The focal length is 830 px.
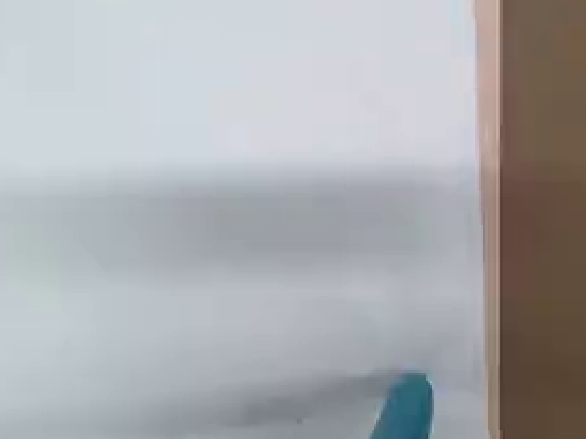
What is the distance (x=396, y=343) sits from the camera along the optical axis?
0.915 feet

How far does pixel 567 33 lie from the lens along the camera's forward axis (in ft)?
0.853

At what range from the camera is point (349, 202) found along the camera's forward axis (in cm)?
26.9

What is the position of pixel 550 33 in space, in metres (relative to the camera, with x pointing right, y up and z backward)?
(0.083, 0.060, -0.260)

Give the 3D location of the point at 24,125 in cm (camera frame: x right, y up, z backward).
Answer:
(-7.9, 2.8, -26.6)

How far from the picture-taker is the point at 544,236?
10.74 inches

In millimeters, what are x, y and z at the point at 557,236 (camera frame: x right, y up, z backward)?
(90, -6, -273)

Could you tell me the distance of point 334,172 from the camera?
10.53 inches

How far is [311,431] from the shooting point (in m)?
0.286

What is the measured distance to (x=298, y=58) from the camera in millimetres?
260

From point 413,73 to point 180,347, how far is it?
0.385ft

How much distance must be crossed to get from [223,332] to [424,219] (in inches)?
3.00

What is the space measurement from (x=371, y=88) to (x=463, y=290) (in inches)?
2.90

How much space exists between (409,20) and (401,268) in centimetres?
8.0

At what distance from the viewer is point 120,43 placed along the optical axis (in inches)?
10.26

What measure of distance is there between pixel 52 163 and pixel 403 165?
108 millimetres

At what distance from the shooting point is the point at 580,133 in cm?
26.6

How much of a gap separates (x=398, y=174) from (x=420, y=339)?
0.057m
